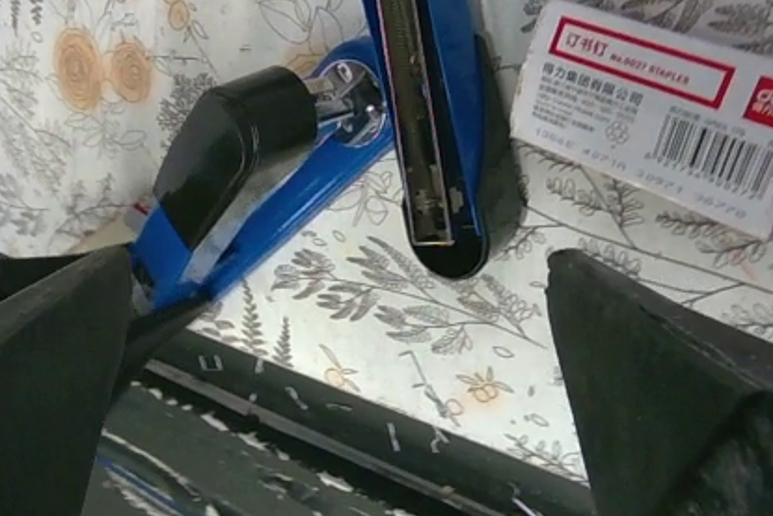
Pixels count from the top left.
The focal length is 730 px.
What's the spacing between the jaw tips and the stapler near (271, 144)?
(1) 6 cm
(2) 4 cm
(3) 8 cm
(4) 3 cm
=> 1
